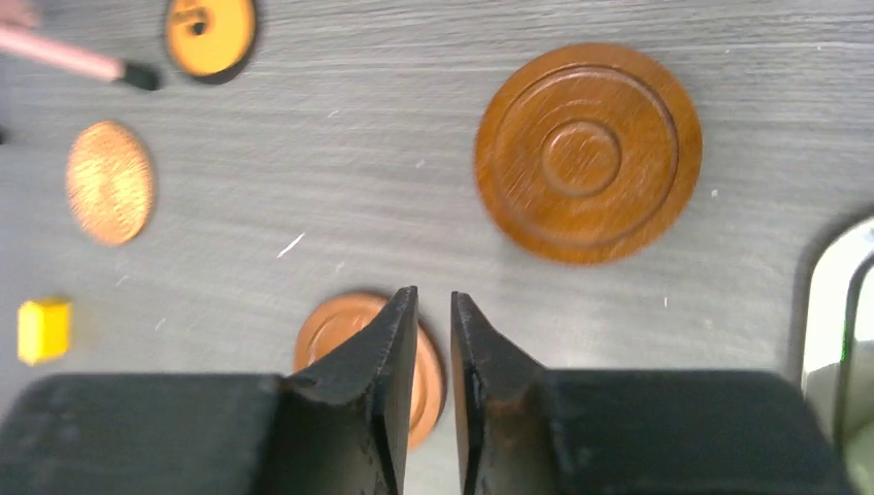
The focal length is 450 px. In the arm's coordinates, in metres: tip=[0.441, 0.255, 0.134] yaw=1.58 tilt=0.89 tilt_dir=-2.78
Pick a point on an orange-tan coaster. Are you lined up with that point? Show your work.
Orange-tan coaster: pixel (110, 183)
Where the gripper would land if lowered vertically: (513, 266)
Gap right in the picture ≈ -0.336 m
Gap up in the picture ≈ 0.057 m
Picture right, in the arm's axes = (cos(yaw), sin(yaw)) = (cos(1.58), sin(1.58)) = (-0.009, 1.000)
Picture up, in the arm's axes = (-sin(yaw), cos(yaw)) = (-1.000, -0.009)
Move = gap right * picture right + gap up * picture up = -0.336 * (-0.009, 1.000) + 0.057 * (-1.000, -0.009) = (-0.054, -0.337) m
New position = tip + move = (0.441, 0.255) + (-0.054, -0.337) = (0.387, -0.082) m
Length of the move = sqrt((-0.054)^2 + (-0.337)^2) = 0.341 m
Lined up (within 0.02 m)? 0.341 >= 0.02, so no
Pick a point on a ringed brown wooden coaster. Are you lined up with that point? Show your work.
Ringed brown wooden coaster: pixel (586, 160)
Where the gripper would land if lowered vertically: (513, 266)
Gap right in the picture ≈ 0.040 m
Gap up in the picture ≈ 0.058 m
Picture right, in the arm's axes = (cos(yaw), sin(yaw)) = (cos(1.58), sin(1.58)) = (-0.009, 1.000)
Picture up, in the arm's axes = (-sin(yaw), cos(yaw)) = (-1.000, -0.009)
Move = gap right * picture right + gap up * picture up = 0.040 * (-0.009, 1.000) + 0.058 * (-1.000, -0.009) = (-0.058, 0.039) m
New position = tip + move = (0.441, 0.255) + (-0.058, 0.039) = (0.383, 0.294) m
Length of the move = sqrt((-0.058)^2 + 0.039^2) = 0.070 m
Lined up (within 0.02 m)? 0.070 >= 0.02, so no
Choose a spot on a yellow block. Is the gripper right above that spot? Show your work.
Yellow block: pixel (43, 315)
Where the gripper would land if lowered vertically: (513, 266)
Gap right in the picture ≈ -0.427 m
Gap up in the picture ≈ -0.060 m
Picture right, in the arm's axes = (cos(yaw), sin(yaw)) = (cos(1.58), sin(1.58)) = (-0.009, 1.000)
Picture up, in the arm's axes = (-sin(yaw), cos(yaw)) = (-1.000, -0.009)
Move = gap right * picture right + gap up * picture up = -0.427 * (-0.009, 1.000) + (-0.060) * (-1.000, -0.009) = (0.064, -0.426) m
New position = tip + move = (0.441, 0.255) + (0.064, -0.426) = (0.505, -0.171) m
Length of the move = sqrt(0.064^2 + (-0.426)^2) = 0.431 m
Lined up (within 0.02 m)? 0.431 >= 0.02, so no
